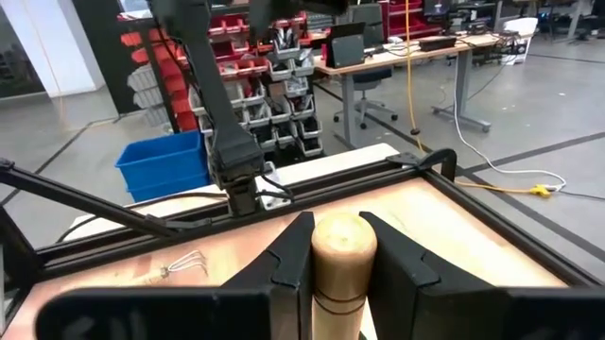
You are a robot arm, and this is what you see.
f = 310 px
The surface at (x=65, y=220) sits 2.16m from the camera.
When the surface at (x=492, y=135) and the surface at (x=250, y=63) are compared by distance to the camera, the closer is the surface at (x=250, y=63).
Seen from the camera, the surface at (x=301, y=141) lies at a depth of 2.32m.
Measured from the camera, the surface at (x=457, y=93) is 2.88m away.
